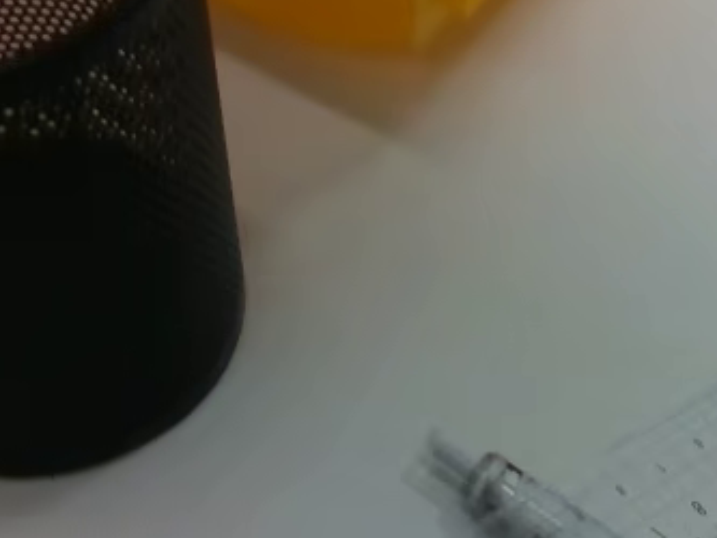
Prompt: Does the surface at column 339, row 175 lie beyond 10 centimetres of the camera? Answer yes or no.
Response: Yes.

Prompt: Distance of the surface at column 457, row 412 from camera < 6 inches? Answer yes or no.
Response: No.

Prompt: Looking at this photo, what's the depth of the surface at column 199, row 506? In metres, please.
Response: The depth is 0.248 metres.

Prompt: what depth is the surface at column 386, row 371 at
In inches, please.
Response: Estimated at 10.5 inches.

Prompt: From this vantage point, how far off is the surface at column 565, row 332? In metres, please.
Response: It's 0.271 metres away.

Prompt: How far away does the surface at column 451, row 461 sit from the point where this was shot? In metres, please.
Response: 0.249 metres or so.

